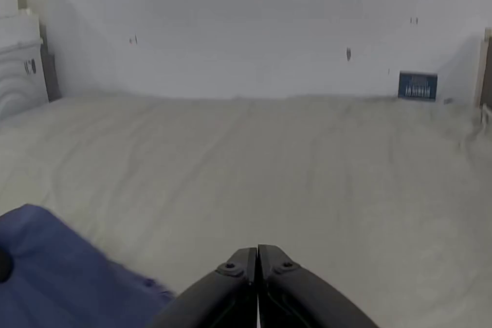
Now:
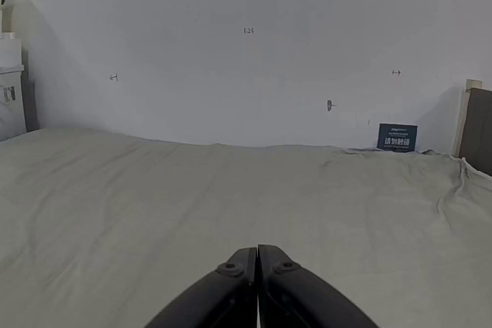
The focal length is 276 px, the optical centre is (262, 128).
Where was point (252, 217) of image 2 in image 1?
[275, 155]
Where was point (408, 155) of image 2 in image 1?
[429, 103]
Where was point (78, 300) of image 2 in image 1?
[100, 237]
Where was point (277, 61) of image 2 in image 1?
[294, 13]
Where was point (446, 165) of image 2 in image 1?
[468, 111]
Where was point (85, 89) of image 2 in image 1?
[105, 55]
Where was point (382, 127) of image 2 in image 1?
[402, 76]
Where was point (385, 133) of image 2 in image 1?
[406, 82]
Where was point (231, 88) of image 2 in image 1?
[250, 42]
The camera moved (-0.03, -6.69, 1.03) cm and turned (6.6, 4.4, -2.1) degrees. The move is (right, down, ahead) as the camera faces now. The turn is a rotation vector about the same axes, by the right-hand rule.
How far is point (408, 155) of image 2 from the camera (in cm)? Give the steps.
Match in image 1: (429, 103)
Lens distortion: too large to triangulate
Depth by eye ≈ 98.8 cm
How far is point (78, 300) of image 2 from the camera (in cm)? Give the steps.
Match in image 1: (100, 237)
Lens distortion: too large to triangulate
Depth by eye ≈ 30.7 cm
